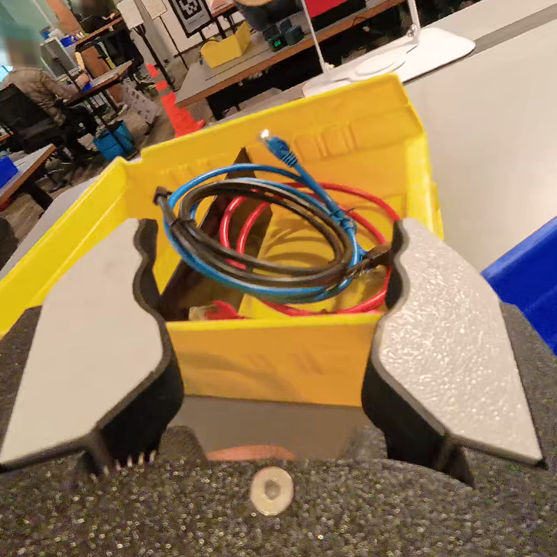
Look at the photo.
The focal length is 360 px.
Which object, pixel (171, 147) or pixel (34, 394), has more distance to the camera? Answer: pixel (171, 147)
I'd like the distance from the camera to pixel (505, 159). I need it in inches. Round it. Just the number. Answer: 12
What's the depth to pixel (14, 213), in inches? Round it. Just the number. Answer: 159
How far does pixel (155, 141) lie from the point of view of this shot, in inches? Round it. Just the number. Answer: 148
